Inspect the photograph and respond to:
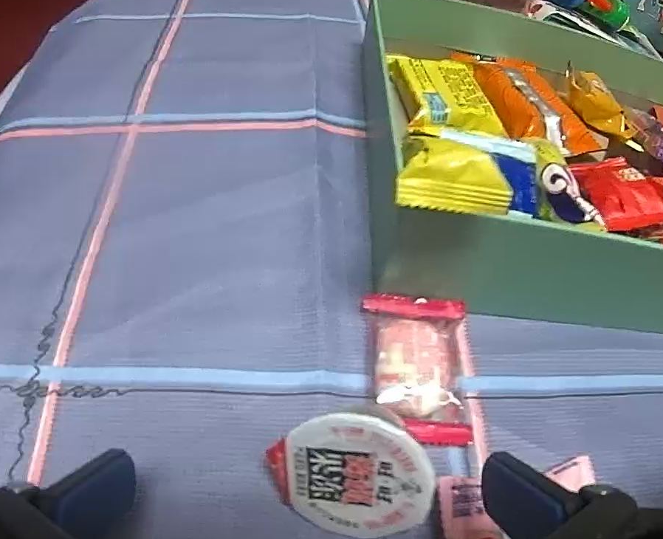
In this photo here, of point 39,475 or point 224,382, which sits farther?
point 224,382

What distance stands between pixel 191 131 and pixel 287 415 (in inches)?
7.07

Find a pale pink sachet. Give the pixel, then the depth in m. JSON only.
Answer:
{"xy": [470, 532], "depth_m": 0.161}

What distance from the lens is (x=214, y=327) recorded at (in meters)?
0.212

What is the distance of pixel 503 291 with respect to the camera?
0.222 meters

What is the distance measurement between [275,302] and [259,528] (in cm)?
9.3

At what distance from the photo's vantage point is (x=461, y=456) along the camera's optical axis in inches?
7.48

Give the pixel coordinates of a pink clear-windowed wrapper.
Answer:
(416, 366)

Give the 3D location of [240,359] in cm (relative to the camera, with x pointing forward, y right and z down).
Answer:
(20.4, -3.4, 3.4)

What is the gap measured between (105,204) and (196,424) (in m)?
0.127

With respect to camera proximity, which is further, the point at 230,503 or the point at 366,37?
the point at 366,37

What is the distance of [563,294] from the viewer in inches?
8.76

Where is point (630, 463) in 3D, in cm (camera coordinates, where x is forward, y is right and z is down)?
(19.4, 12.6, 7.7)

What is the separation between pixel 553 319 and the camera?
237 millimetres

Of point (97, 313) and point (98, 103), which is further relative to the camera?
point (98, 103)

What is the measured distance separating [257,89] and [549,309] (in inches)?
8.63

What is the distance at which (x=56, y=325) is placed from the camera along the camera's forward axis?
20.3cm

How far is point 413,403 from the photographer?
0.626ft

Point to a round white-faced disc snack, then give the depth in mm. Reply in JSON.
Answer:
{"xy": [356, 484], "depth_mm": 158}

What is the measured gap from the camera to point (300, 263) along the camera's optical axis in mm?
239
